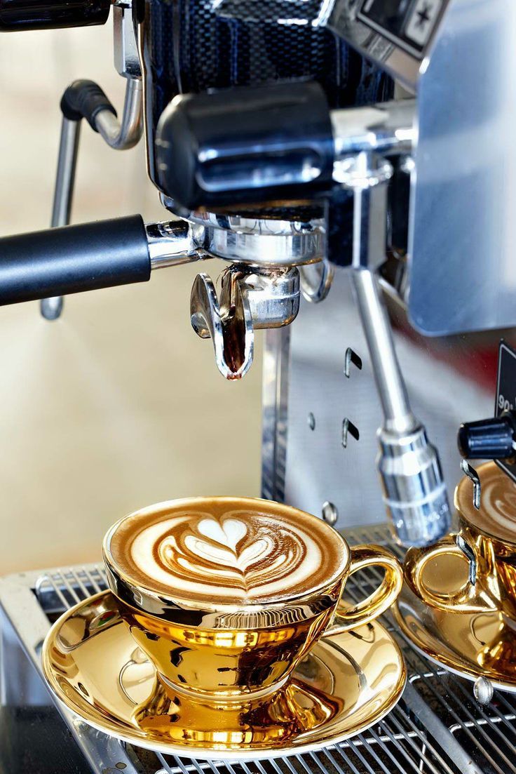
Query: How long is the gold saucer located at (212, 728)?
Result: 153 mm
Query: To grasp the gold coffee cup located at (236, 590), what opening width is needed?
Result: 84 mm
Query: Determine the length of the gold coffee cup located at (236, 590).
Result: 123 mm
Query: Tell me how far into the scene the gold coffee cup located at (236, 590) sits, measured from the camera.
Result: 715 mm
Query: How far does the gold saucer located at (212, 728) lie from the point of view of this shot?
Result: 711 mm
